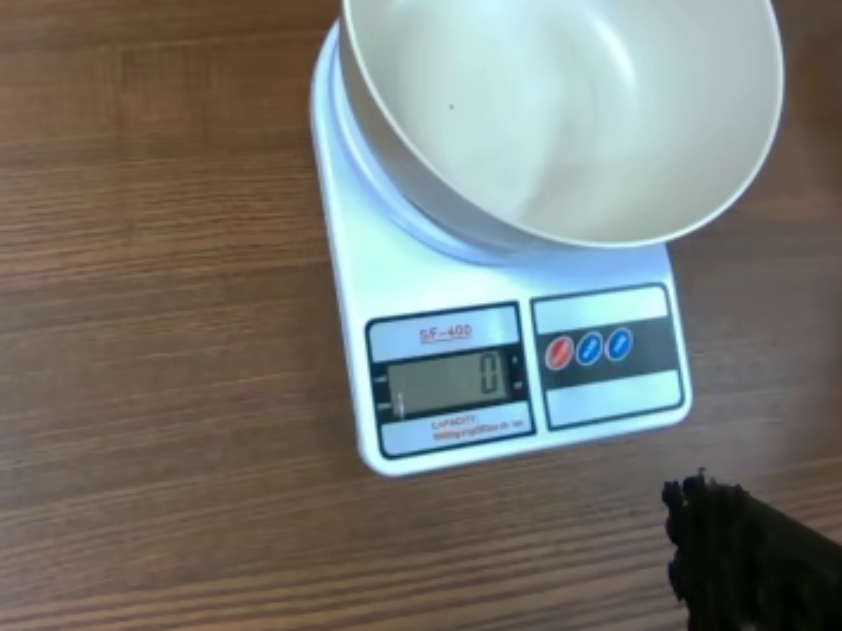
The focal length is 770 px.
how far forward along the approach axis is the white bowl located at (570,32) relative to the finger tips
Use cm. Digits only.
27.5
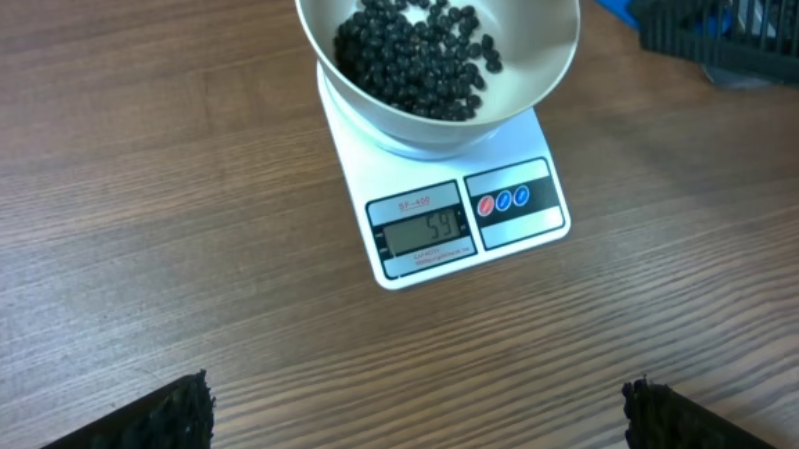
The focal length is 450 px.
how far forward along the approach axis is the grey display located at (424,232) relative to the finger tips
Use cm. Digits only.
21.5
